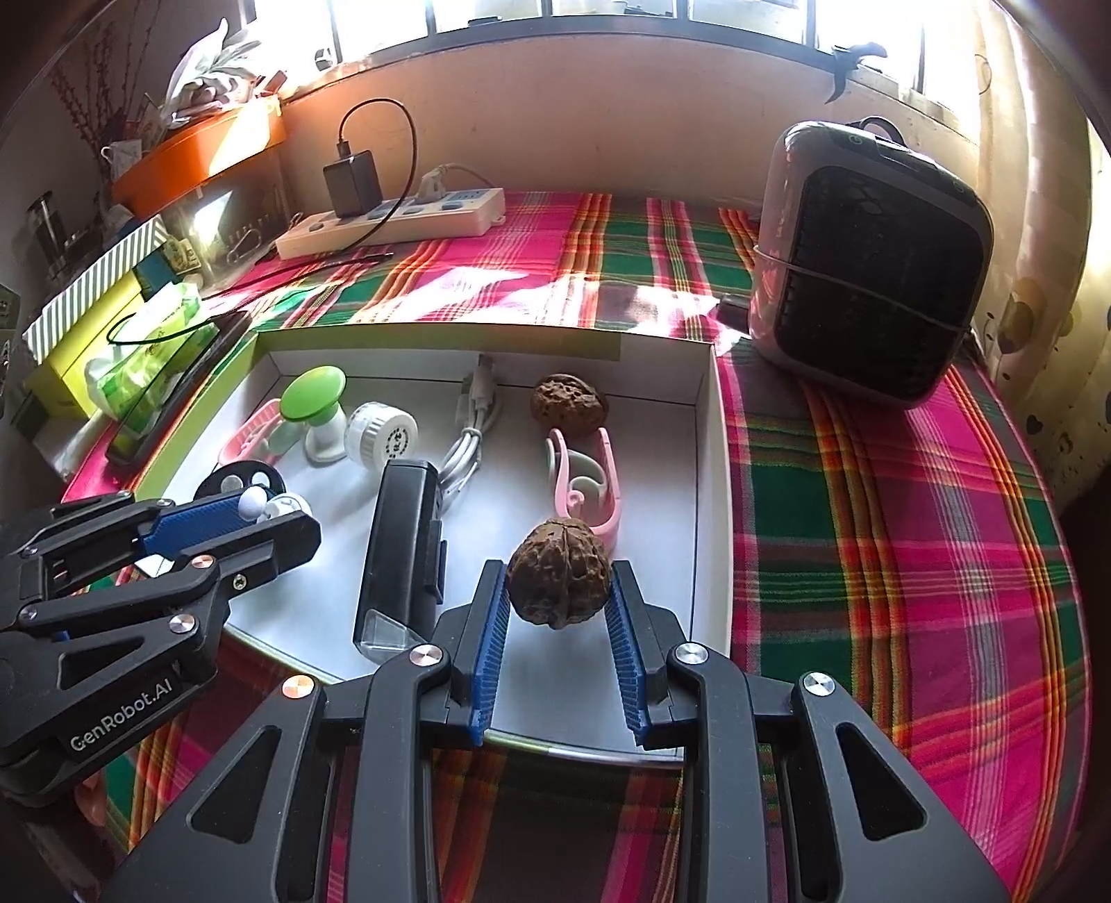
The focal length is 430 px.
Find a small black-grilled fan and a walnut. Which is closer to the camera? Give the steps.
Small black-grilled fan: at (873, 252), depth ≈ 12.4 cm
Walnut: at (557, 575), depth ≈ 10.2 cm
Comparison: 10.2 < 12.4
Closer: walnut
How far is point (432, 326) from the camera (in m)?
0.175
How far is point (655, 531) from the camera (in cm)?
14.6
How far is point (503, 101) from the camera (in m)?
0.340
